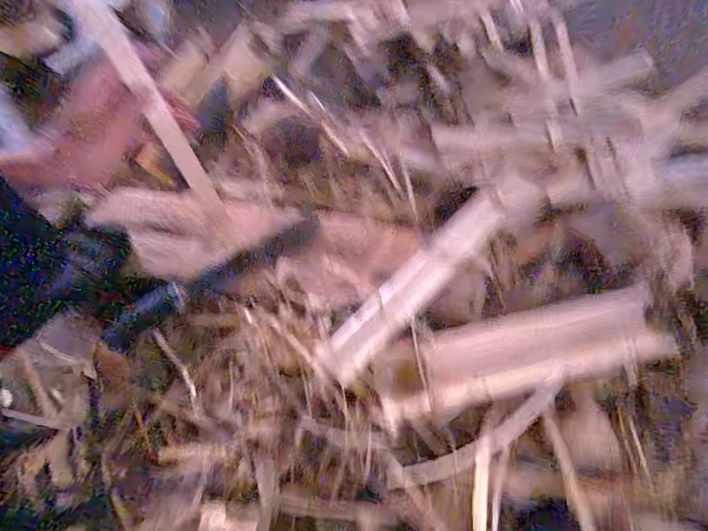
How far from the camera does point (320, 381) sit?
1.627 feet

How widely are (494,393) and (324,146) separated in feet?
1.359

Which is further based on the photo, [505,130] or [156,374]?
[505,130]

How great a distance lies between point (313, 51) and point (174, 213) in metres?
0.358

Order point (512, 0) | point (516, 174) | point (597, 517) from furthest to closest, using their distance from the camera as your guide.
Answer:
1. point (512, 0)
2. point (516, 174)
3. point (597, 517)

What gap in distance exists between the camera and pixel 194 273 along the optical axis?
0.547 metres

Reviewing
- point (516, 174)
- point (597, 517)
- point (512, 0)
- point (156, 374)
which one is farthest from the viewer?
point (512, 0)

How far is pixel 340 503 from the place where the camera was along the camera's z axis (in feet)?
1.523

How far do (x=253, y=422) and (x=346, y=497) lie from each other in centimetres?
14.2

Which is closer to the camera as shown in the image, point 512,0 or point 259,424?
point 259,424

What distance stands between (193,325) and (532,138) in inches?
21.71

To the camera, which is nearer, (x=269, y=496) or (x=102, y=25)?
(x=102, y=25)

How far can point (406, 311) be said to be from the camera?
497 millimetres

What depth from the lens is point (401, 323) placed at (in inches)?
19.46

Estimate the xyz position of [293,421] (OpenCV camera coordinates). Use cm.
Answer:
(-7.4, 18.9, 50.0)

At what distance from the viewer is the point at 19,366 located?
54.3 centimetres

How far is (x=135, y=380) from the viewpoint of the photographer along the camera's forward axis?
541 mm

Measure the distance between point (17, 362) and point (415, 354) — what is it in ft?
1.708

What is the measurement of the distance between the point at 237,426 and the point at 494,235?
1.339 feet

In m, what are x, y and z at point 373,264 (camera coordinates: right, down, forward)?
(0.026, -0.002, 0.532)

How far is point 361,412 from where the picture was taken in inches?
18.81

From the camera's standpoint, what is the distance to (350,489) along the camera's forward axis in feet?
1.528

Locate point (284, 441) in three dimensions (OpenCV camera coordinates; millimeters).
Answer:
(-84, 213, 498)
